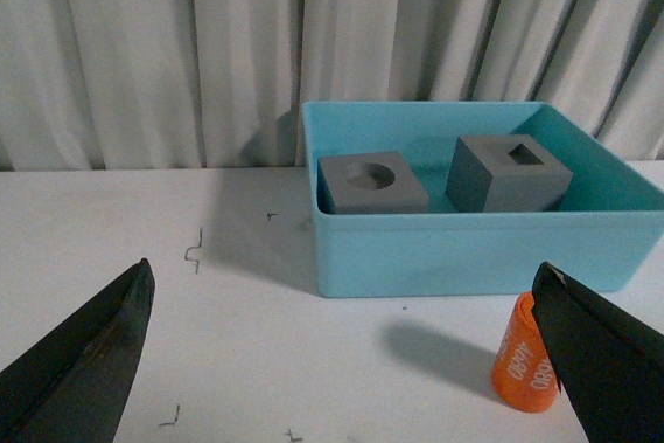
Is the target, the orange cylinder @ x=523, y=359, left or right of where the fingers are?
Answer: Right.
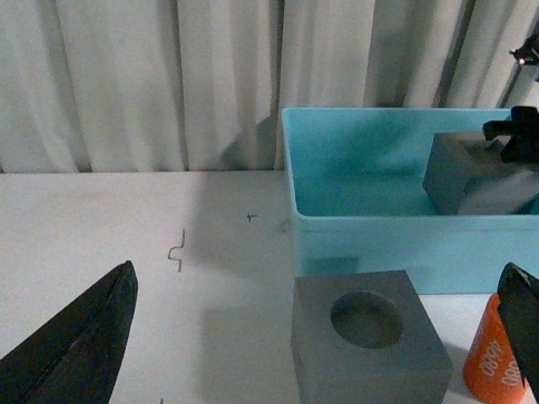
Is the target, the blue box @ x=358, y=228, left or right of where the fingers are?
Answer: Right.
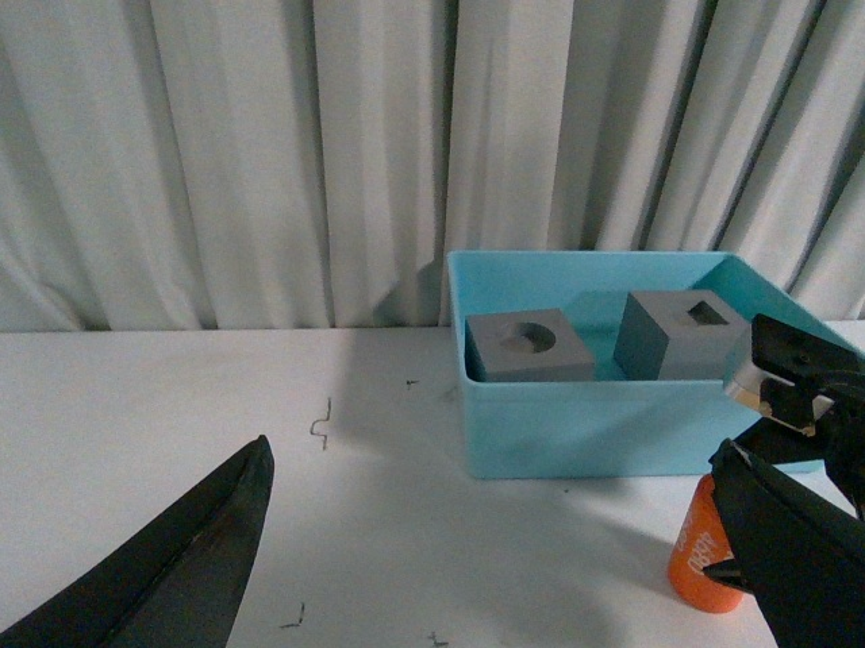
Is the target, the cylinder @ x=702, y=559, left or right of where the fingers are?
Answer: Right.
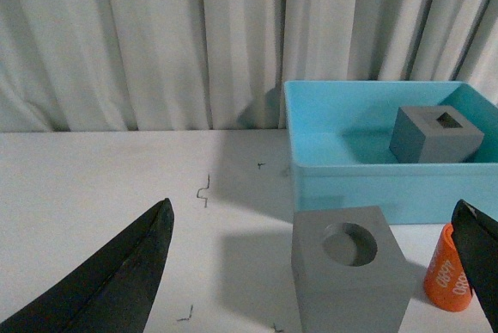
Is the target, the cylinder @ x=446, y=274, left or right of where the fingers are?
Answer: Right.
